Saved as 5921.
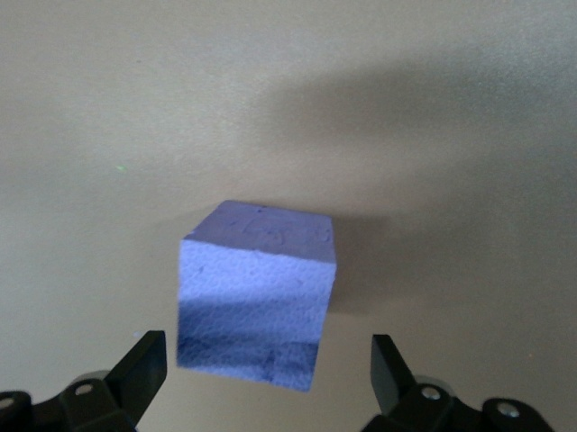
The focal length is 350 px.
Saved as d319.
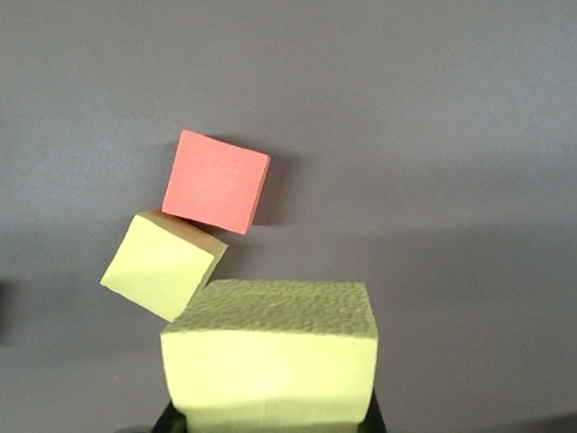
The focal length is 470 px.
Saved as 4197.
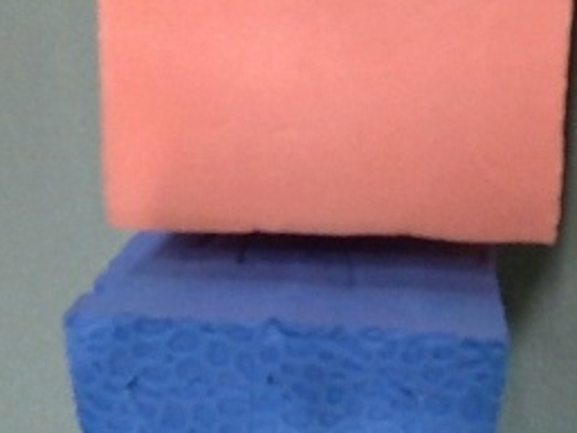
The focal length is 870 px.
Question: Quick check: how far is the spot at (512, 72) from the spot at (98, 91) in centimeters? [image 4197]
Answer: approx. 9.9 centimeters

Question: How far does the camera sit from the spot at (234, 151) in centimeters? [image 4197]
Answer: approx. 11.4 centimeters

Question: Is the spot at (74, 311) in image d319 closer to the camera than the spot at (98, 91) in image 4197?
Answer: no

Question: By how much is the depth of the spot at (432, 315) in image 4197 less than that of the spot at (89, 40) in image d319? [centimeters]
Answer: 26.4 centimeters

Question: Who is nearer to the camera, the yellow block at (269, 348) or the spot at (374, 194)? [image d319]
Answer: the yellow block at (269, 348)

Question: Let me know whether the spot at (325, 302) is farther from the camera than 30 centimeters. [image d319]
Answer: no

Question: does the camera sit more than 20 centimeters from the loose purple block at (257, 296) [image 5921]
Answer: no

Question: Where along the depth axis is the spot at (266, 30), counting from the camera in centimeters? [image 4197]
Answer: approx. 10.8 centimeters

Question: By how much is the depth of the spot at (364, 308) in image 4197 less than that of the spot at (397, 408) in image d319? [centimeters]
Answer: 28.7 centimeters

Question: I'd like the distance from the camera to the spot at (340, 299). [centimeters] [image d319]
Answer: approx. 15.2 centimeters

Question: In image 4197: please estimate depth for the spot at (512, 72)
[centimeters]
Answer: approx. 10.5 centimeters

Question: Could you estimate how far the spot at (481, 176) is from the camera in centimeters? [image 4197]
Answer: approx. 10.9 centimeters

